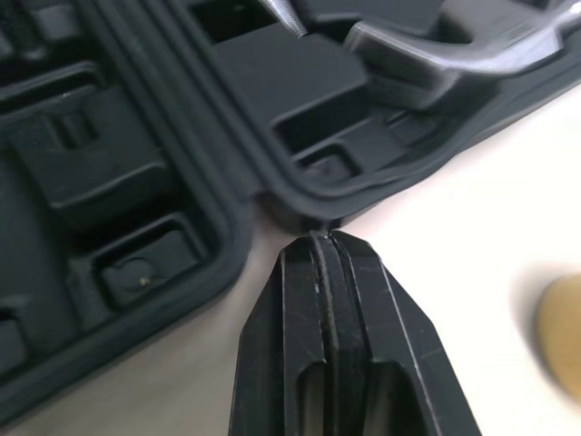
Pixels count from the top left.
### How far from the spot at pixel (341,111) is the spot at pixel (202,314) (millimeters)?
73mm

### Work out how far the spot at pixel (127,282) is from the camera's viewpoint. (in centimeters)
9cm

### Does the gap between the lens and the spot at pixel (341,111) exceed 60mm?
Yes

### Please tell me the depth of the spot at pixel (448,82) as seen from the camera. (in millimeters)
116mm

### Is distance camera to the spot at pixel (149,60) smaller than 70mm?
No

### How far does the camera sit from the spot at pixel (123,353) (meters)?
0.08m

